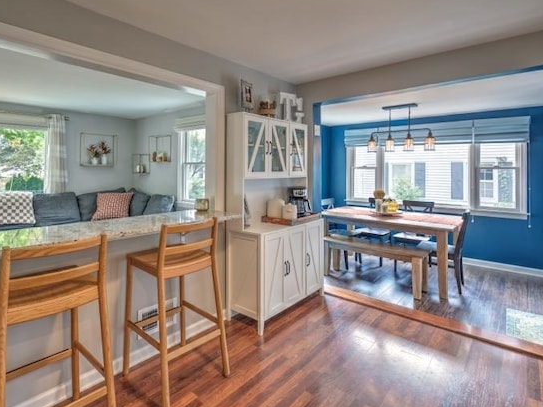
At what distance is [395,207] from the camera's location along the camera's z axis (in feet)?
14.2

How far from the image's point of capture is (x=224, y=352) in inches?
81.4

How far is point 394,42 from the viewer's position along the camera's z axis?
2477 mm

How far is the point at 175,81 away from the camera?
2.41 metres

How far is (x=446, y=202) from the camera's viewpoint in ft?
17.4

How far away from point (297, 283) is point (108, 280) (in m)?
1.66

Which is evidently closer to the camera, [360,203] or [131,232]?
[131,232]

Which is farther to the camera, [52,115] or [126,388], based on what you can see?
[52,115]

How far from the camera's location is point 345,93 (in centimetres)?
321

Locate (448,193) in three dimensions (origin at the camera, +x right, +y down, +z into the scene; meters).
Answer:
(2.85, -0.16, 5.29)

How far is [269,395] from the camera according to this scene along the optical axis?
1.91 m

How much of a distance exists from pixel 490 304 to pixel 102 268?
371cm

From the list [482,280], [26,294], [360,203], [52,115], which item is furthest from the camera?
[360,203]

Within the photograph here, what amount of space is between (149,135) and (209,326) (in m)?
4.20

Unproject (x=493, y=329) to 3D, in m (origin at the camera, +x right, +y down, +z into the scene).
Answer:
(1.93, 1.10, 2.85)

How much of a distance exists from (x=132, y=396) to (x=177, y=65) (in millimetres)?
2259

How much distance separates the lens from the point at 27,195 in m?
4.57

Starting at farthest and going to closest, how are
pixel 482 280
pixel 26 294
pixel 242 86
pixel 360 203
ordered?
pixel 360 203 > pixel 482 280 > pixel 242 86 > pixel 26 294

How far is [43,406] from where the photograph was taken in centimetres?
176

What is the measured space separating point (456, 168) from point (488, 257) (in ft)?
4.67

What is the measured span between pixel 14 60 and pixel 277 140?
2.50 metres

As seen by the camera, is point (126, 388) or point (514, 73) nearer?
point (126, 388)

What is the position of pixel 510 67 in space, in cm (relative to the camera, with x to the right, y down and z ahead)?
(174, -99, 242)
